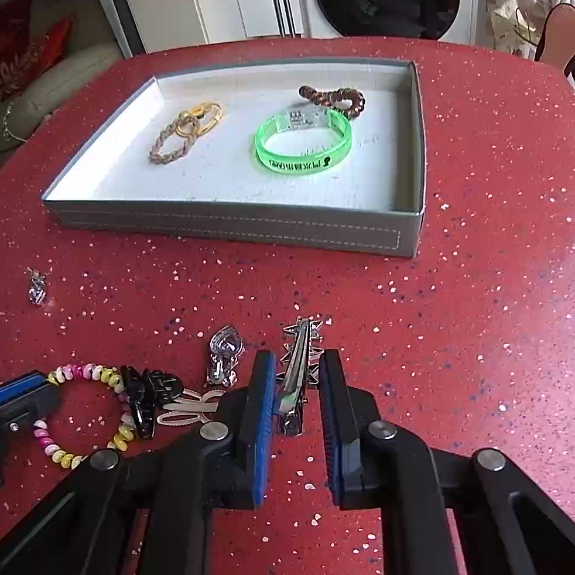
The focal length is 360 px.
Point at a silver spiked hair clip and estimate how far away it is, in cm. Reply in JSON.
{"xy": [298, 358], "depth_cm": 12.3}
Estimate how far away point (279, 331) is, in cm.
18.8
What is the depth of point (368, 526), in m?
0.126
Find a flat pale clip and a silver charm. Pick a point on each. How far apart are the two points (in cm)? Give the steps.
Flat pale clip: pixel (187, 411), depth: about 16.2 cm
Silver charm: pixel (223, 355), depth: about 17.9 cm
Difference across the image: about 3.0 cm
Depth difference = 17.9 - 16.2 = 1.7 cm
Distance = sqrt(difference across the image^2 + depth difference^2) = sqrt(3.0^2 + 1.7^2) = 3.4 cm
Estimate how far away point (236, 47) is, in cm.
45.9
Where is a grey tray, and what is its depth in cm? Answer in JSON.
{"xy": [246, 226], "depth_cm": 21.2}
